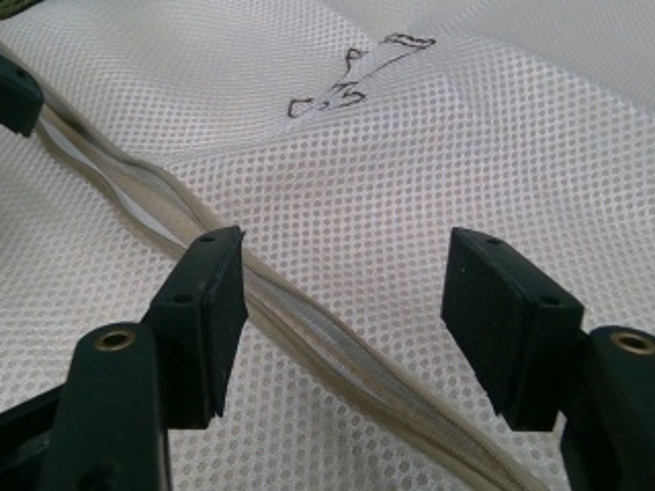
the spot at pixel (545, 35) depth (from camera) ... 26.4 centimeters.
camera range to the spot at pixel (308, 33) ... 25.2 centimeters.
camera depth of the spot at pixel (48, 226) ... 17.3 centimeters.
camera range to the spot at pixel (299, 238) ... 16.8 centimeters.
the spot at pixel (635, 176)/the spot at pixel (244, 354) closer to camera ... The spot at pixel (244, 354).
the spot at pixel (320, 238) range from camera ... 17.0 centimeters.
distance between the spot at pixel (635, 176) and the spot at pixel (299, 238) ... 14.0 centimeters.
